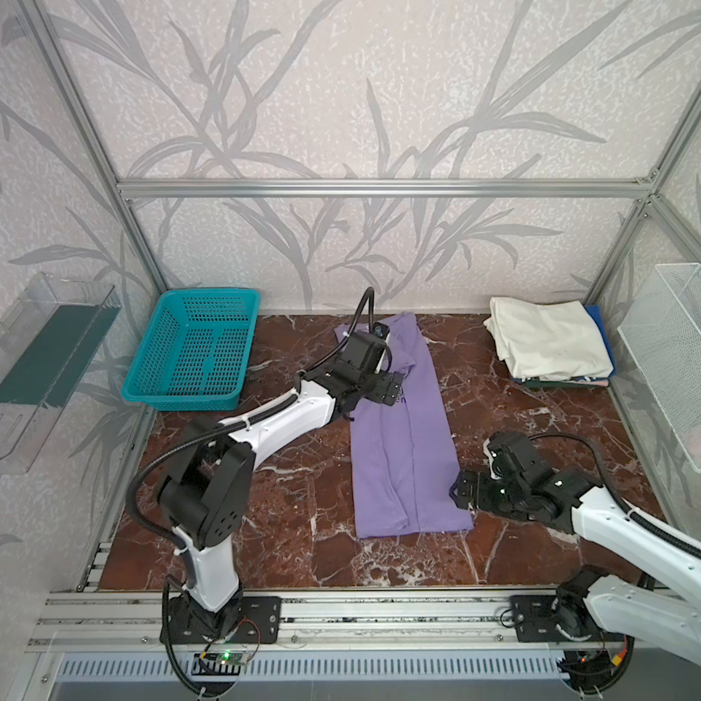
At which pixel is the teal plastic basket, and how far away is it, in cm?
(195, 354), 114.3 cm
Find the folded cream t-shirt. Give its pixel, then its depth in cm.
(559, 340), 106.1 cm
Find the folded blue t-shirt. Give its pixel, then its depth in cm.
(595, 311), 120.3 cm
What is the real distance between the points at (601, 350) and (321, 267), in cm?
74.2
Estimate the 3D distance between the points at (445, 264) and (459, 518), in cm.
65.1
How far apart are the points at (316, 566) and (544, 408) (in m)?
0.635
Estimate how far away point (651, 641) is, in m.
0.555
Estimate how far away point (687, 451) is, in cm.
74.7
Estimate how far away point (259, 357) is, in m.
1.146
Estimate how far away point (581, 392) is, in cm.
106.9
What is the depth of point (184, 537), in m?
0.521
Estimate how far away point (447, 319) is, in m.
1.237
